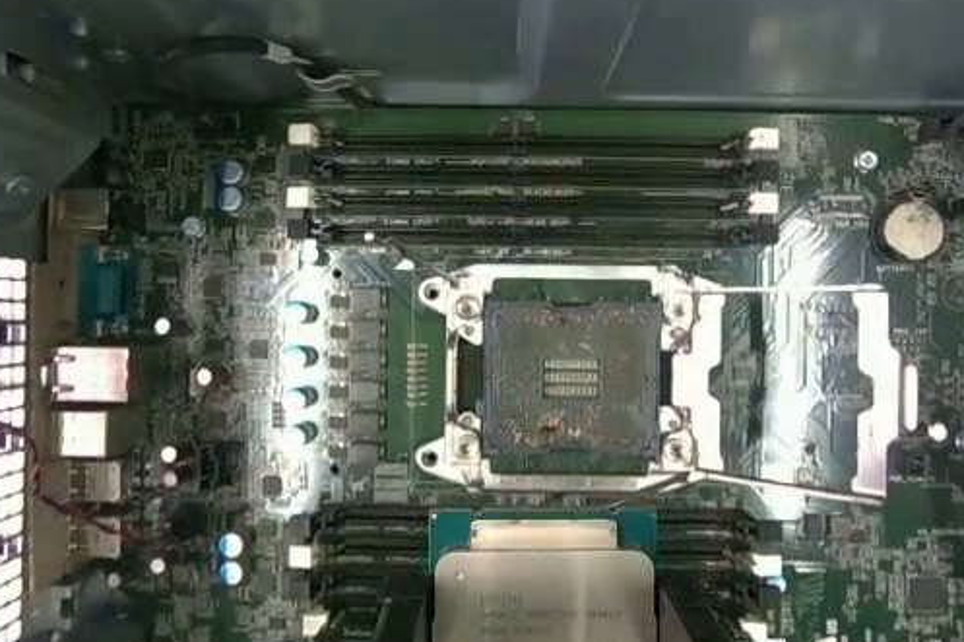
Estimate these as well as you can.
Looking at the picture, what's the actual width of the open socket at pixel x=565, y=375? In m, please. About 0.09 m.
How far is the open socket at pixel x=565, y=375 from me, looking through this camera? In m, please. 0.26 m.
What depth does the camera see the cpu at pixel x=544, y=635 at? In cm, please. It's about 15 cm away.
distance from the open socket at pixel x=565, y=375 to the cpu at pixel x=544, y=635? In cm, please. Approximately 12 cm.
